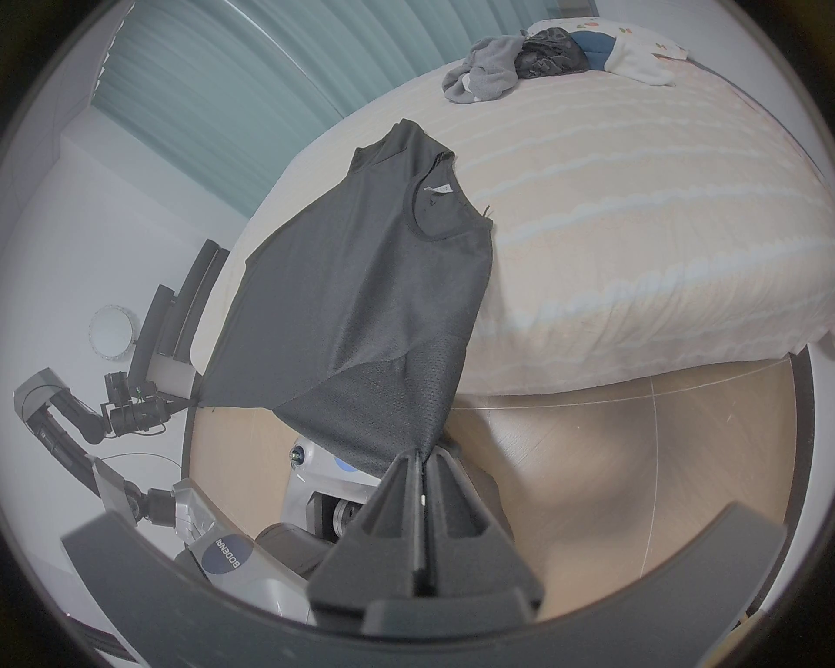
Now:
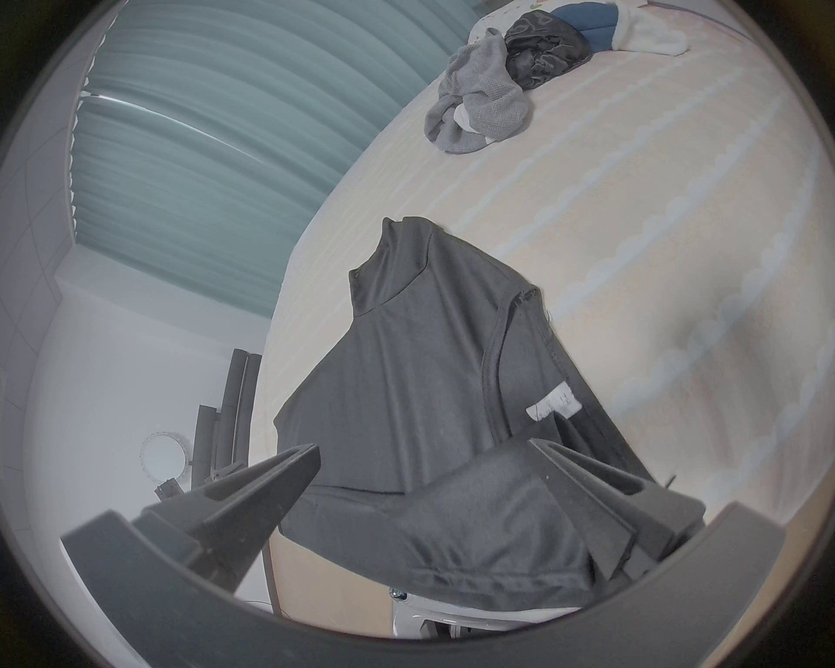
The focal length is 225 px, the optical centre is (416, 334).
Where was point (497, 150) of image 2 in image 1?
[476, 106]
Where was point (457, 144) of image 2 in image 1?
[457, 97]
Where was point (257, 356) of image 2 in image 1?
[226, 250]
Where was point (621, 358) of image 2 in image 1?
[482, 179]
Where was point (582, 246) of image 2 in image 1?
[488, 144]
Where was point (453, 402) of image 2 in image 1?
[390, 203]
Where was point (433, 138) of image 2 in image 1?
[445, 90]
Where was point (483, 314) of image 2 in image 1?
[424, 167]
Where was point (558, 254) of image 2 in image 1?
[474, 146]
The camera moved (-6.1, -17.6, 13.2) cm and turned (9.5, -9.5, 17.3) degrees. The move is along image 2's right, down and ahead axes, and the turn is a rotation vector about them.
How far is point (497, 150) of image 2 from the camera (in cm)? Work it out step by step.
Match in image 1: (476, 106)
Lens distortion: too large to triangulate
Estimated depth ≈ 23.5 cm
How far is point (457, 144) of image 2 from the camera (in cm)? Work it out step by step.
Match in image 1: (457, 97)
Lens distortion: too large to triangulate
Estimated depth ≈ 28.1 cm
